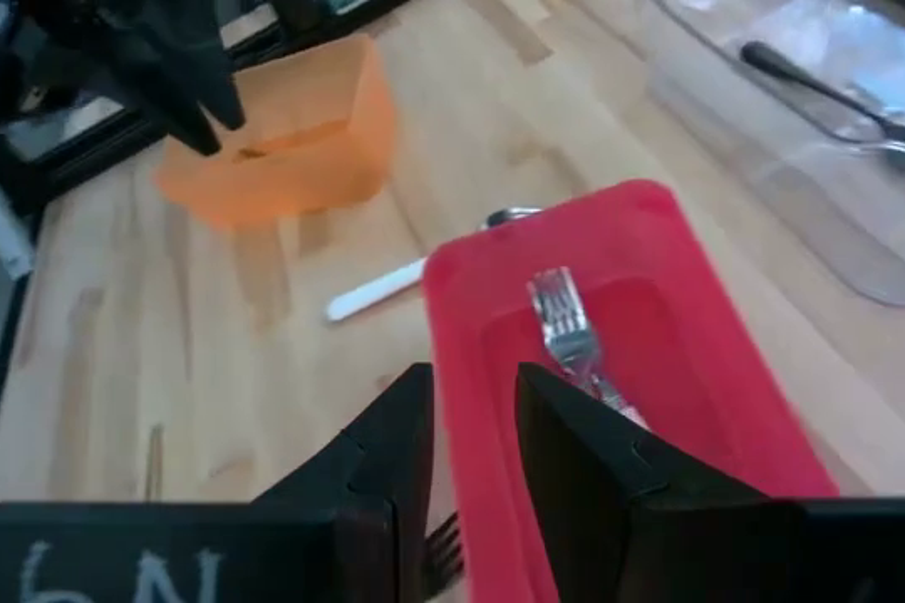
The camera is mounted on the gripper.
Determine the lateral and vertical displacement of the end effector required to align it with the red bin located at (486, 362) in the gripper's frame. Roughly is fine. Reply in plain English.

The gripper should go 0.02m right and 0.09m down.

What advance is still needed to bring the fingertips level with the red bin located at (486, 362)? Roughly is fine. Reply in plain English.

About 0.18m along the axis.

